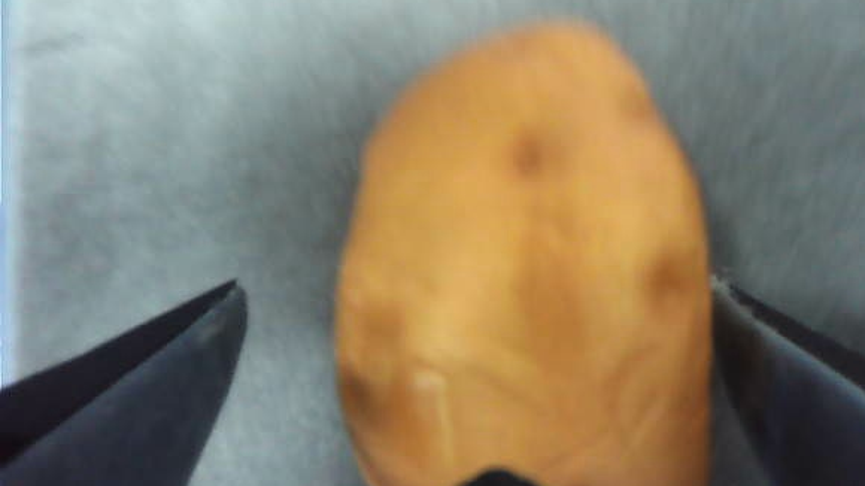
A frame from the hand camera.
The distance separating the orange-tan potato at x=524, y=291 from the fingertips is 1.8 in.
